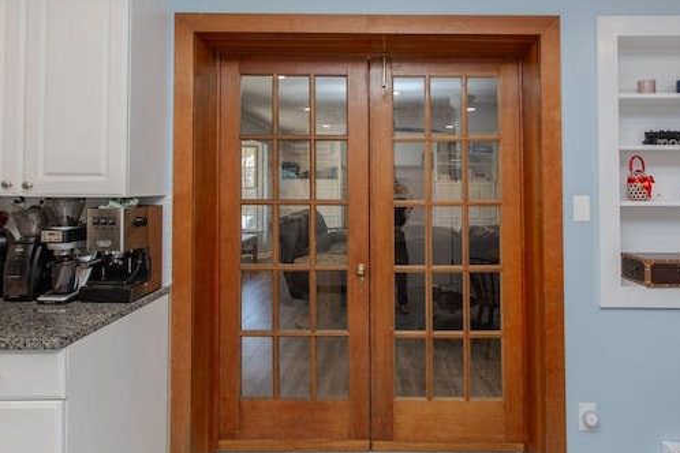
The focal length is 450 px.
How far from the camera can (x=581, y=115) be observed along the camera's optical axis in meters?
2.12

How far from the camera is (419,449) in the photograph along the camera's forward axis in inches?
93.8

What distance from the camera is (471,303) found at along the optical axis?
2.43 metres

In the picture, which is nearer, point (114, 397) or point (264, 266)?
point (114, 397)

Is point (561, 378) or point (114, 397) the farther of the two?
point (561, 378)

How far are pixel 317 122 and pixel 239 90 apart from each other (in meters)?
0.45

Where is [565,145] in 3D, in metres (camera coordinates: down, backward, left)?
(-0.38, -2.12, -1.07)

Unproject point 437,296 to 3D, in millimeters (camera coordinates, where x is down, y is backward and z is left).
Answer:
(385, -2444, -534)

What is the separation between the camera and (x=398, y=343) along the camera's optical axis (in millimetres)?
2448

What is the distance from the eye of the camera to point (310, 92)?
2474mm

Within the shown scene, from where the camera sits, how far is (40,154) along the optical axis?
6.12 ft

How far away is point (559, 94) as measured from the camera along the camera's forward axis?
2.12 m

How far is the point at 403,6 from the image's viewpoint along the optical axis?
7.15 feet

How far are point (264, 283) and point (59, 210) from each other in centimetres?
101

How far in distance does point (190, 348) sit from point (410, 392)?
1.18 metres

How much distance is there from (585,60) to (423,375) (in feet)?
5.83

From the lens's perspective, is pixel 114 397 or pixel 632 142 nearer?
pixel 114 397

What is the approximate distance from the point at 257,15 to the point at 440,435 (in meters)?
2.34

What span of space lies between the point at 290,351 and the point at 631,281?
5.76 feet

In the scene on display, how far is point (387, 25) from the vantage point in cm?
217

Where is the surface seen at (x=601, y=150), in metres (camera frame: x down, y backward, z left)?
(-0.35, -2.09, -1.23)
